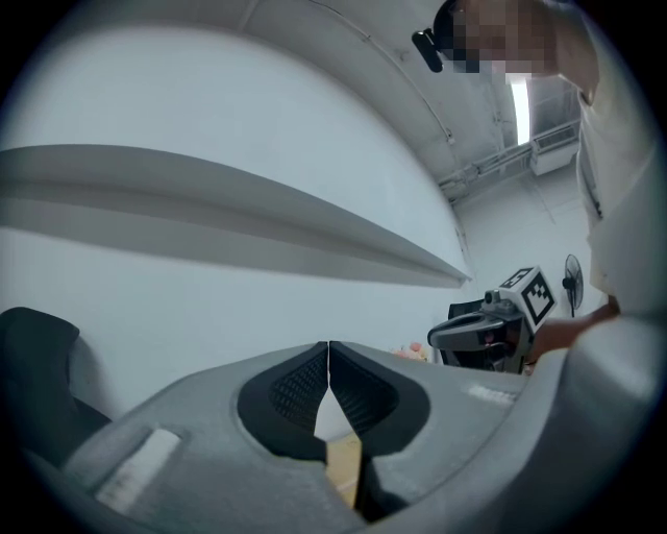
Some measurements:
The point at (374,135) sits 0.896 meters from the camera.
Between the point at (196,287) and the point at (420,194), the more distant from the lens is the point at (420,194).
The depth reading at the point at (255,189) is 0.325 meters.
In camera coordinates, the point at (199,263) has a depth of 0.315 meters.
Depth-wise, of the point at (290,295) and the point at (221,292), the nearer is the point at (221,292).
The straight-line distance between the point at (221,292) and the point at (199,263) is 0.090 meters.
